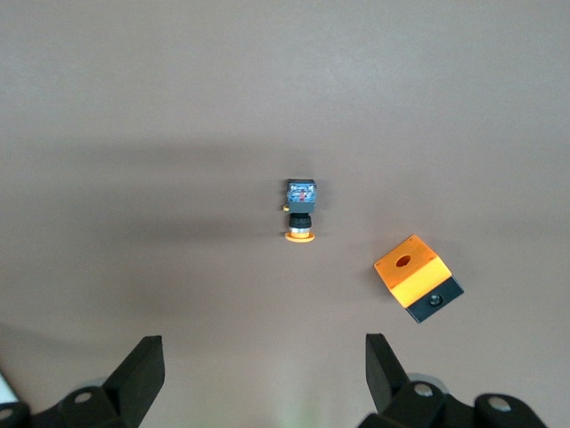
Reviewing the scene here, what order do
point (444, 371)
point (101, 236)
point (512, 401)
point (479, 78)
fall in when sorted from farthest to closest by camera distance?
1. point (444, 371)
2. point (101, 236)
3. point (479, 78)
4. point (512, 401)

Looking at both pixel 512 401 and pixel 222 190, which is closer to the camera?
pixel 512 401

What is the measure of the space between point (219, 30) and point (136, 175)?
7.92 inches

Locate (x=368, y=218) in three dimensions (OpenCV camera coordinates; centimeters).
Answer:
(10.9, 0.3, 46.4)

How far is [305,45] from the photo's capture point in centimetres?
39.6

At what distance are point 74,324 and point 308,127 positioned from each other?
17.18 inches

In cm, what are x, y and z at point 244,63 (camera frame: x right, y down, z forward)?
(-5.0, -17.7, 40.0)

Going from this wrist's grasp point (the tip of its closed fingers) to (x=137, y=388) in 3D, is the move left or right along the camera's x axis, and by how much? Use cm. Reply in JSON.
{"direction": "left", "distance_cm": 4.3}

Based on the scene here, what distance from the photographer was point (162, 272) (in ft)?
1.571

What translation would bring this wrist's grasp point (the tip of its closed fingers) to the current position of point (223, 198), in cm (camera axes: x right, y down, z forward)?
(-7.2, -8.2, 28.6)

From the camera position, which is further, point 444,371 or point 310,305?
point 444,371

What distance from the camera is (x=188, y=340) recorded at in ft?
1.689

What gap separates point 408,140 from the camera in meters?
0.434

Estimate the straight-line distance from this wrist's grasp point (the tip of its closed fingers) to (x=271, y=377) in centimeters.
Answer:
42.6

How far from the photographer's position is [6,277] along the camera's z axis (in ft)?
1.549

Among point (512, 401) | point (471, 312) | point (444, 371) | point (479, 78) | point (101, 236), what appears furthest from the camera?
point (444, 371)

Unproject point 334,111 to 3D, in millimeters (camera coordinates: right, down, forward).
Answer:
(58, -127, 420)

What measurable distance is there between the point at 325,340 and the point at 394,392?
431mm

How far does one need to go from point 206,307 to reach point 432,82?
42.2 cm

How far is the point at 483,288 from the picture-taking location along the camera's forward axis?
50.5 cm

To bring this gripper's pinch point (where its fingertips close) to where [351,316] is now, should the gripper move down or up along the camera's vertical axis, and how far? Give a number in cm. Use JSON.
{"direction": "down", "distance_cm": 9.1}

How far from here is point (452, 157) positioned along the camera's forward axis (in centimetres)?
44.2

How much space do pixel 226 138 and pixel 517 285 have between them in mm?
466

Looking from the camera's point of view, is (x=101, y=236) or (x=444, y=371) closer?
(x=101, y=236)

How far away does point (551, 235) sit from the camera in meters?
0.481

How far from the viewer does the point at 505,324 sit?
0.526 metres

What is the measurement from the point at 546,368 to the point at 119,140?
0.727 m
